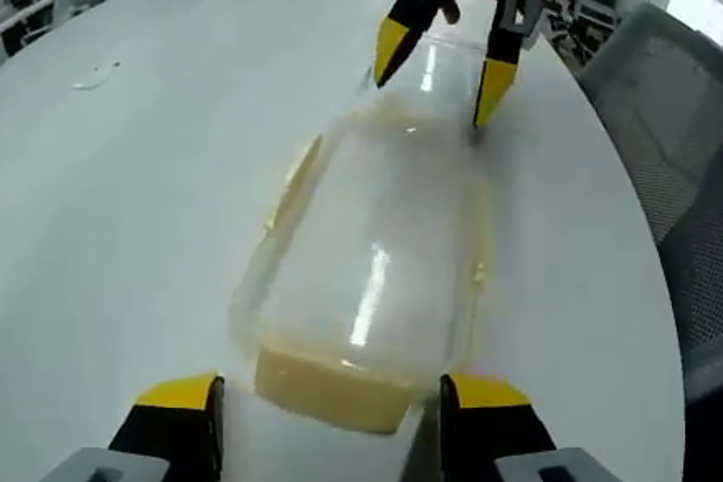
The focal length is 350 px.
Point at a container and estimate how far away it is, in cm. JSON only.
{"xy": [360, 292], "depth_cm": 16.4}
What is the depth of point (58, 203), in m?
0.191
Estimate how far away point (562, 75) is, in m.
0.387
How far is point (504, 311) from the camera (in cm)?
15.9
